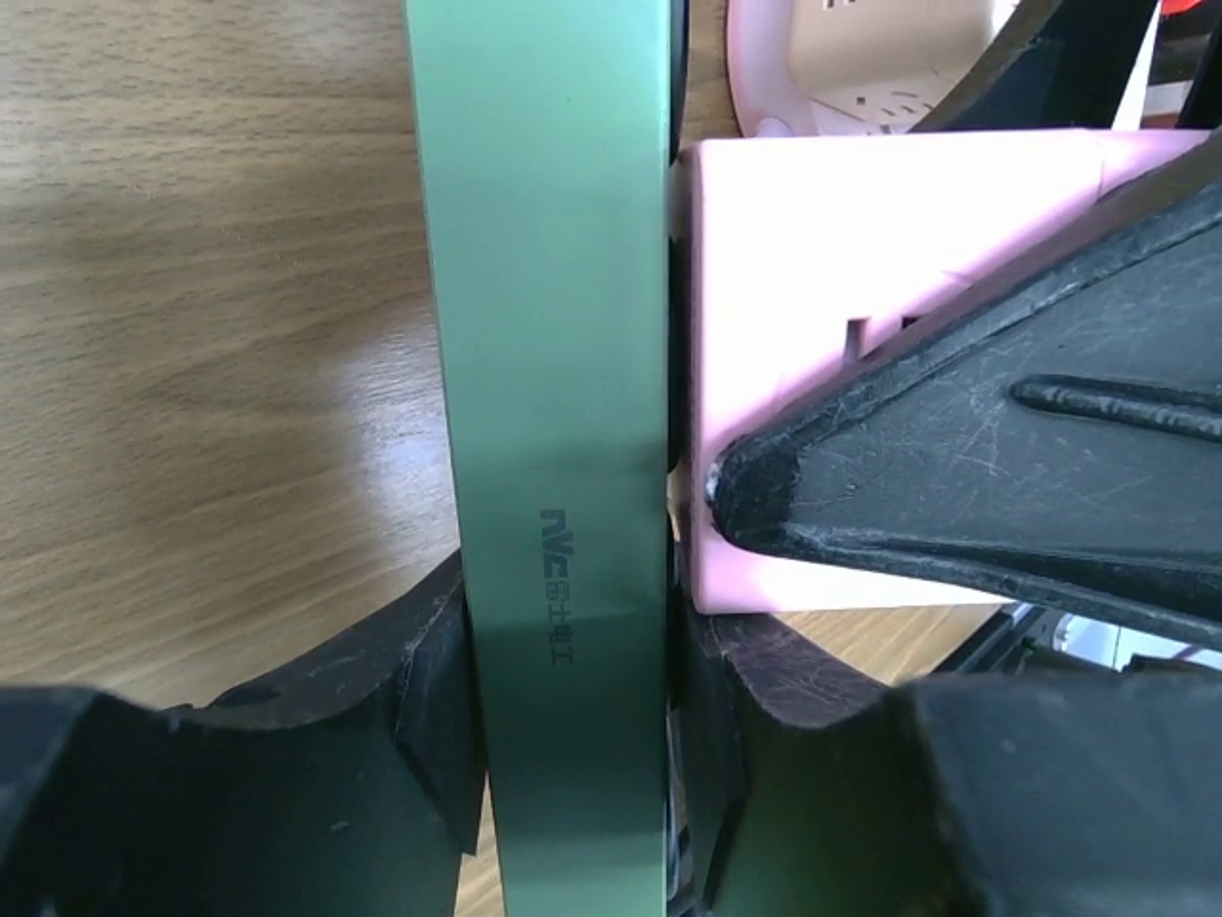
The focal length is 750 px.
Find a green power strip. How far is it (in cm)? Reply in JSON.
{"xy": [541, 94], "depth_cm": 7.8}
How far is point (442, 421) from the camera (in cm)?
18.9
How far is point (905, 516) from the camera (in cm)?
8.2
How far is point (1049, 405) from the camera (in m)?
0.076
